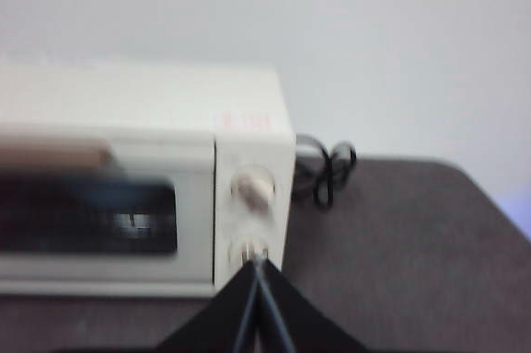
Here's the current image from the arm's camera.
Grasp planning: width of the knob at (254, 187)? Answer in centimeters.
4 cm
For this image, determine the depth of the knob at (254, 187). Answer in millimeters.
341 mm
